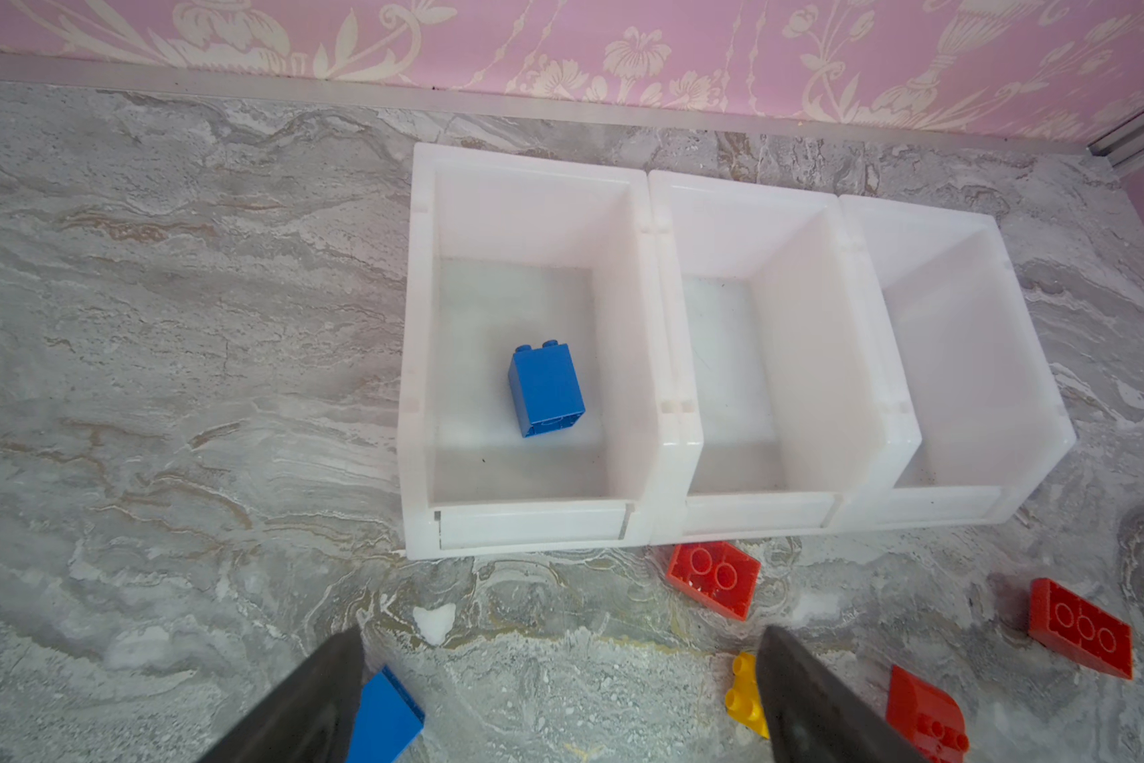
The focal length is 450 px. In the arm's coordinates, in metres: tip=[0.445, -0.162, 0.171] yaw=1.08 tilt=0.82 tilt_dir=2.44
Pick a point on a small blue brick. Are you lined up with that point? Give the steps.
Small blue brick: pixel (388, 718)
Spot straight below the gripper: (490, 600)
Error right in the image ≈ -0.045 m
Error up in the image ≈ -0.045 m
Image right, in the arm's axes = (cos(yaw), sin(yaw)) = (cos(1.08), sin(1.08)) = (0.471, 0.882)
Image up, in the arm's axes = (-sin(yaw), cos(yaw)) = (-0.882, 0.471)
Move = error right × image right + error up × image up = -0.045 × (0.471, 0.882) + (-0.045) × (-0.882, 0.471) = (0.018, -0.061) m
Target = tip + move = (0.445, -0.162) + (0.018, -0.061) = (0.463, -0.223) m
Length of the move = √(0.018² + (-0.061)²) = 0.064 m
Lined up (within 0.02 m)? 0.064 ≥ 0.02, so no
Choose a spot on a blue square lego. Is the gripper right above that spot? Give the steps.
Blue square lego: pixel (540, 375)
Spot straight below the gripper: (490, 600)
Error right in the image ≈ 0.019 m
Error up in the image ≈ 0.107 m
Image right, in the arm's axes = (cos(yaw), sin(yaw)) = (cos(1.08), sin(1.08)) = (0.471, 0.882)
Image up, in the arm's axes = (-sin(yaw), cos(yaw)) = (-0.882, 0.471)
Move = error right × image right + error up × image up = 0.019 × (0.471, 0.882) + 0.107 × (-0.882, 0.471) = (-0.085, 0.067) m
Target = tip + move = (0.445, -0.162) + (-0.085, 0.067) = (0.360, -0.095) m
Length of the move = √((-0.085)² + 0.067²) = 0.108 m
Lined up (within 0.02 m)? 0.108 ≥ 0.02, so no
